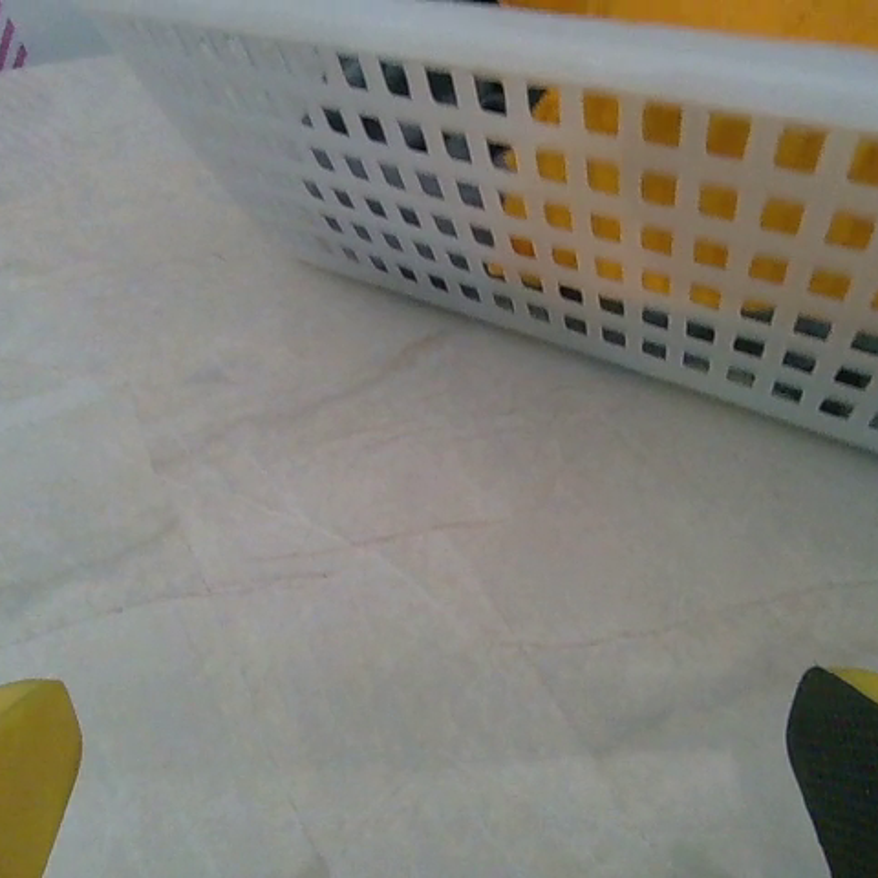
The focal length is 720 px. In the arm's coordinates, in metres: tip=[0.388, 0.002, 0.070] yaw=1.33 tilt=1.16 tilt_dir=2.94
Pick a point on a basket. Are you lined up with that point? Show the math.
Basket: pixel (668, 182)
Going straight down, the gripper lands at: (465, 820)
Gap right in the picture ≈ 0.046 m
Gap up in the picture ≈ 0.084 m
Picture right, in the arm's axes = (cos(yaw), sin(yaw)) = (cos(1.33), sin(1.33)) = (0.238, 0.971)
Picture up, in the arm's axes = (-sin(yaw), cos(yaw)) = (-0.971, 0.238)
Move = gap right × picture right + gap up × picture up = 0.046 × (0.238, 0.971) + 0.084 × (-0.971, 0.238) = (-0.071, 0.065) m
New position = tip + move = (0.388, 0.002) + (-0.071, 0.065) = (0.317, 0.067) m
Length of the move = √((-0.071)² + 0.065²) = 0.096 m
Lined up (within 0.02 m)? 0.096 ≥ 0.02, so no
